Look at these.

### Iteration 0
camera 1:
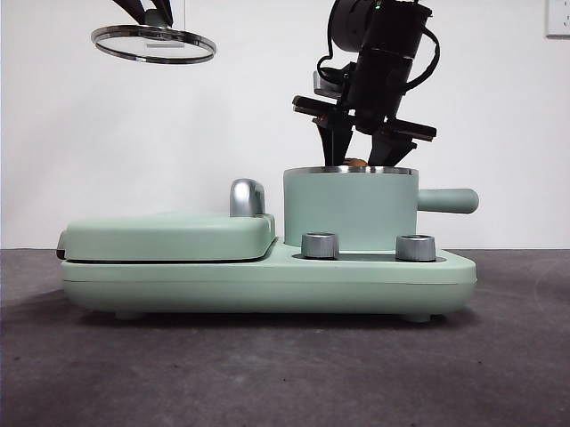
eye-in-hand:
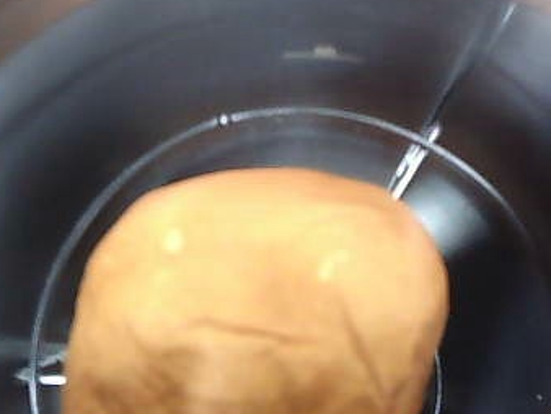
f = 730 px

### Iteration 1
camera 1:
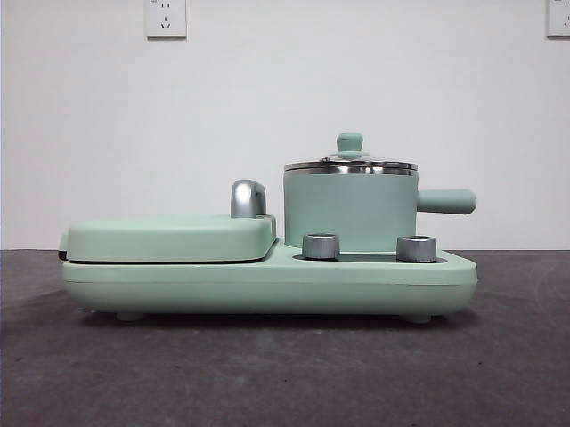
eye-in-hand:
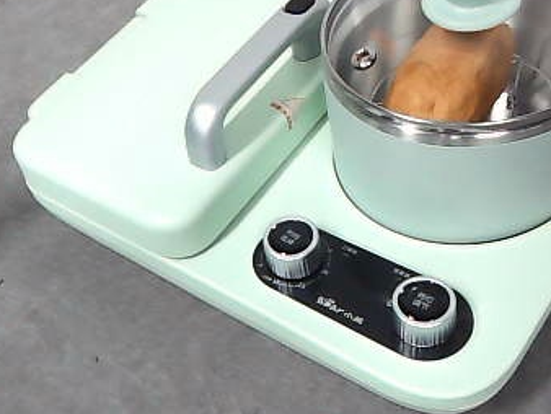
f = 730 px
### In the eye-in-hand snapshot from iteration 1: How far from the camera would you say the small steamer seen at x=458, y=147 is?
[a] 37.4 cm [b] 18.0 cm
a

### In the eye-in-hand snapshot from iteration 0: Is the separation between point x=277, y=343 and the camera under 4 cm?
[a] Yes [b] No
b

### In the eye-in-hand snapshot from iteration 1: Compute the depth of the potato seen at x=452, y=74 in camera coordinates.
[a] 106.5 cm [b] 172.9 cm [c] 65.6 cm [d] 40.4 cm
d

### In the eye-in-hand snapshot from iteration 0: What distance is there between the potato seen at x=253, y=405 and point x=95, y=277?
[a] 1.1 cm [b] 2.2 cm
b

